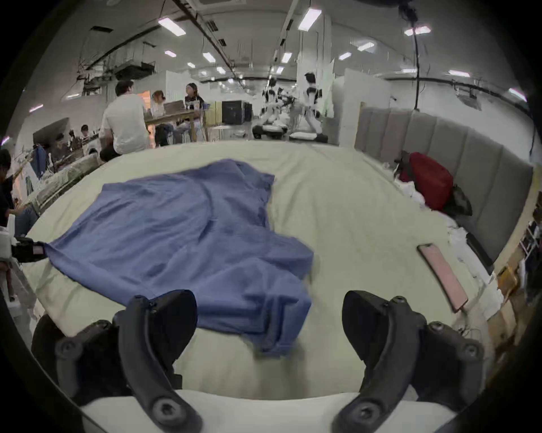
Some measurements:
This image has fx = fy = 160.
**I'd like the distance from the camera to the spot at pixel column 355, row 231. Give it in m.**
0.28 metres

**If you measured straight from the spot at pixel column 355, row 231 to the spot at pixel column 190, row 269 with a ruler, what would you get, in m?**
0.28 metres

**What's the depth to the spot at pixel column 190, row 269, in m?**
0.19 metres

